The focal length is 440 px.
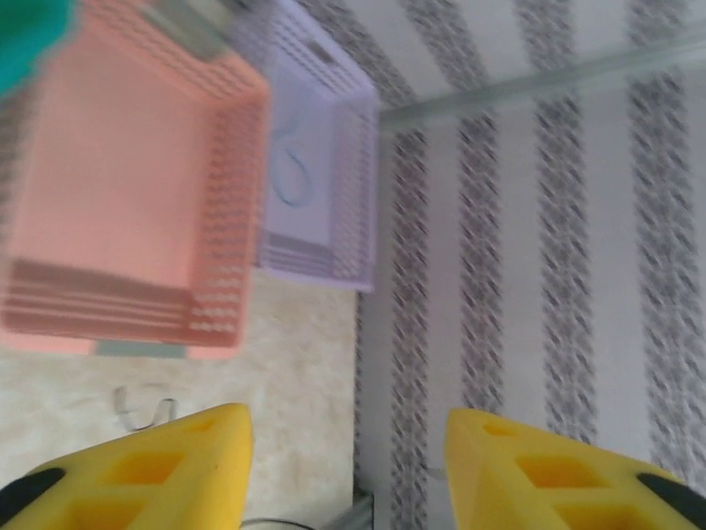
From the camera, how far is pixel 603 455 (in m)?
0.070

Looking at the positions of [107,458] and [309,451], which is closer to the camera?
[107,458]

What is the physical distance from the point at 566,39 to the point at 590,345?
0.464 meters

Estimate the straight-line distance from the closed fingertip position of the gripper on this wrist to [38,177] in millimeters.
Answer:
365

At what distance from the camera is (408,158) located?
85.9 centimetres

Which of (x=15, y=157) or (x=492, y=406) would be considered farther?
(x=492, y=406)

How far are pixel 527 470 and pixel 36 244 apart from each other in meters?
0.386

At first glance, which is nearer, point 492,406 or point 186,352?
point 186,352

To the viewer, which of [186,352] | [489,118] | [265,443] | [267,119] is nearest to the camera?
[186,352]

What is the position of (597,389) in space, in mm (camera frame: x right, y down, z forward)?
(379, 181, 648)

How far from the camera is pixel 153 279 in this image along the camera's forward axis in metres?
0.428

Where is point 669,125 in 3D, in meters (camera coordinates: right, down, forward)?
(0.485, -0.215, 0.643)

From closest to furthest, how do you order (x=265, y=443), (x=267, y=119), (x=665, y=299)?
(x=267, y=119), (x=265, y=443), (x=665, y=299)

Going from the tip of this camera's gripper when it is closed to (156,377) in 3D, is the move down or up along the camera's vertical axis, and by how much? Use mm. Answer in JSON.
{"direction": "down", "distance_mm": 73}

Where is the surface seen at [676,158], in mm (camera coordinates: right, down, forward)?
(489, -163, 633)

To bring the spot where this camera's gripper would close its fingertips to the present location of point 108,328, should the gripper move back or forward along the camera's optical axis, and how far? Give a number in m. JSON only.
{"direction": "forward", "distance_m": 0.294}

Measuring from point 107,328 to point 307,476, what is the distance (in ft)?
1.273

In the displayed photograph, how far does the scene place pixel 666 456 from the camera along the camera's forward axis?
1.956 feet

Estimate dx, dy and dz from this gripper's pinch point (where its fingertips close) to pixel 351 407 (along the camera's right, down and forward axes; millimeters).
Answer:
(9, 208, 661)

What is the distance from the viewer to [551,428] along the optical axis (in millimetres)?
672

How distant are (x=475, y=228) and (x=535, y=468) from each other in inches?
28.97

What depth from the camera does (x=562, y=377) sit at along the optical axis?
67.4cm

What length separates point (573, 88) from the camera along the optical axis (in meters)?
0.717

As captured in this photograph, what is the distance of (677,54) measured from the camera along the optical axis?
0.636 metres

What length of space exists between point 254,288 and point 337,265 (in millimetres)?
175

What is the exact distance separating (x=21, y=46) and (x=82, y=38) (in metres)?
0.153

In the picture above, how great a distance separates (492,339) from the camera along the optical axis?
73.4 centimetres
